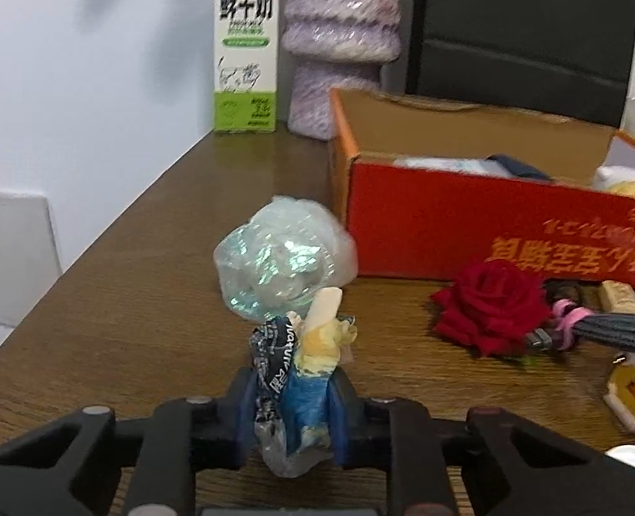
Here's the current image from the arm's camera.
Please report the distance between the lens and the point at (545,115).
18 inches.
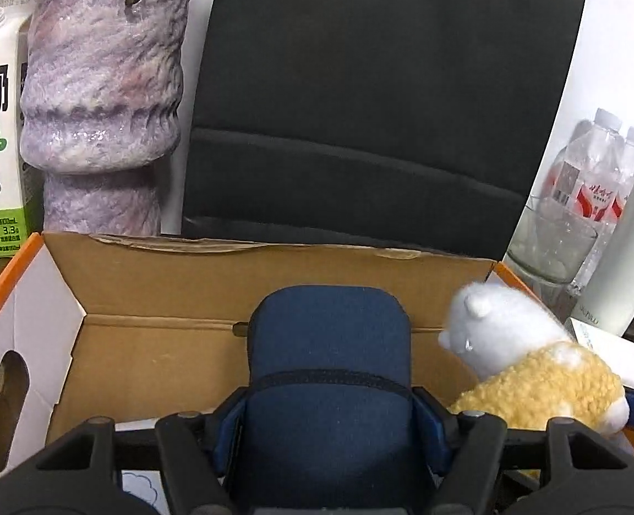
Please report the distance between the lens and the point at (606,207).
14 inches.
